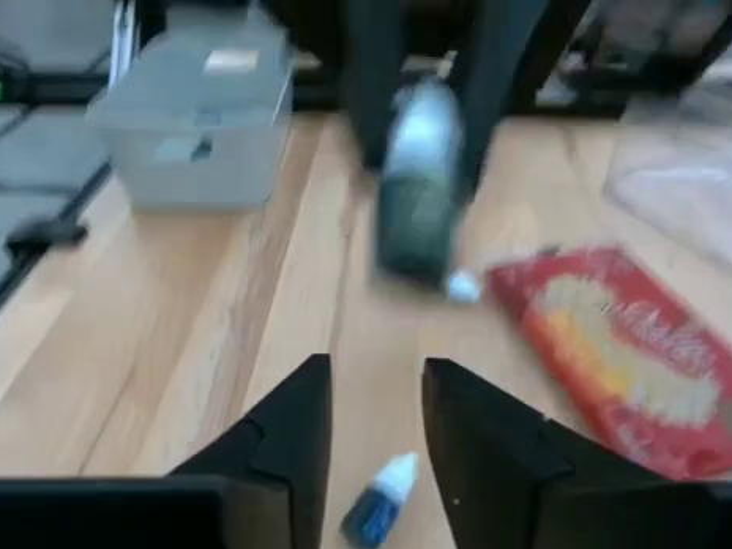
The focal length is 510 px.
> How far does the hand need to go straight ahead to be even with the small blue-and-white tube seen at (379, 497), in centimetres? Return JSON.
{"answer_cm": 8.2}
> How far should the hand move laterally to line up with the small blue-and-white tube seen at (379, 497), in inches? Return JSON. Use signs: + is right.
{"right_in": 0.5}
